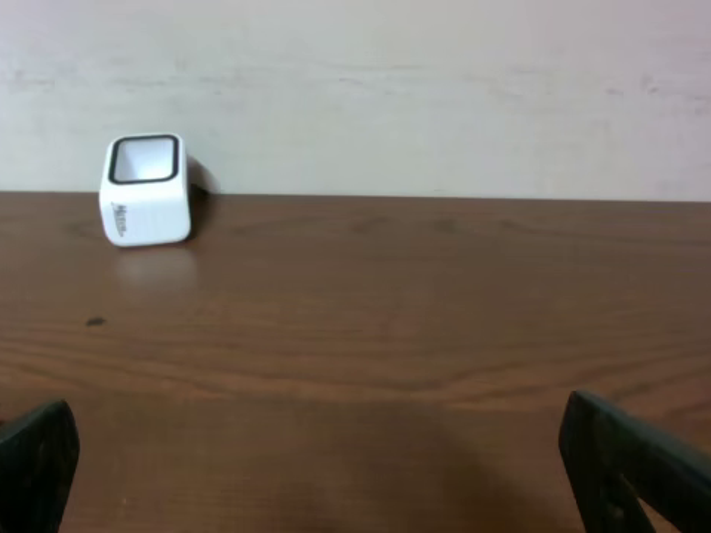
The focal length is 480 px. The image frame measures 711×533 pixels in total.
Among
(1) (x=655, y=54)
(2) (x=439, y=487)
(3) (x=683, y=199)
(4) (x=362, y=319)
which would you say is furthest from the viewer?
(3) (x=683, y=199)

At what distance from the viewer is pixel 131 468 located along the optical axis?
0.267m

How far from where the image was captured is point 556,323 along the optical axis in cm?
40.2

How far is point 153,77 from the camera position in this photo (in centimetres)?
54.0

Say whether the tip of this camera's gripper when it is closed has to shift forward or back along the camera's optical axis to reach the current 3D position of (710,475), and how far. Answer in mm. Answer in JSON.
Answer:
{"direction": "back", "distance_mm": 28}

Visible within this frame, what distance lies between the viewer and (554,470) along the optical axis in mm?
284

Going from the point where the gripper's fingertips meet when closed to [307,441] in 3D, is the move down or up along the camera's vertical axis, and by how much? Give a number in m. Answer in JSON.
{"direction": "down", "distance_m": 0.072}

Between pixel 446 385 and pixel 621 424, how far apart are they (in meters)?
0.262

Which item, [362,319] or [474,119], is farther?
[474,119]

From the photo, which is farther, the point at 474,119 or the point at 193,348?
the point at 474,119

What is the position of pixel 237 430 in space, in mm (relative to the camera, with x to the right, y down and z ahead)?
(-74, 102, 295)

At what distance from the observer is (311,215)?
1.850ft

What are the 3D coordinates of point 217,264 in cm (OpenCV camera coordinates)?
(-13.7, -0.2, 46.5)

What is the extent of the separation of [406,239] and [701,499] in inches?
17.95

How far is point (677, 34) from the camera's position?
0.521m

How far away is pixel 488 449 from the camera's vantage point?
0.293 metres

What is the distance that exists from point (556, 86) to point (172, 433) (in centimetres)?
51.9

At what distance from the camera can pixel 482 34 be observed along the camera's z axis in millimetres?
520

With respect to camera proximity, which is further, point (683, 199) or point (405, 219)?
point (683, 199)

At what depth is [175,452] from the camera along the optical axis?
0.913 feet

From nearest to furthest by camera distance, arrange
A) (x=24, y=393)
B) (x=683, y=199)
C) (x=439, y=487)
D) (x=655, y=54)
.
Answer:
(x=439, y=487), (x=24, y=393), (x=655, y=54), (x=683, y=199)

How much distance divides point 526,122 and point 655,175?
174 millimetres

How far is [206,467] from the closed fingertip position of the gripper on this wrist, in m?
0.209

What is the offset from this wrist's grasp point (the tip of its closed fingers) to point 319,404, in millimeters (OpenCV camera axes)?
(-15, 57, 222)

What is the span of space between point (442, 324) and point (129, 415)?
0.240 metres

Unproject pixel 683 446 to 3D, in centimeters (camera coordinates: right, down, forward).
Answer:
(4.8, 2.6, 7.4)

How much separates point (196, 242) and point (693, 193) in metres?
0.591
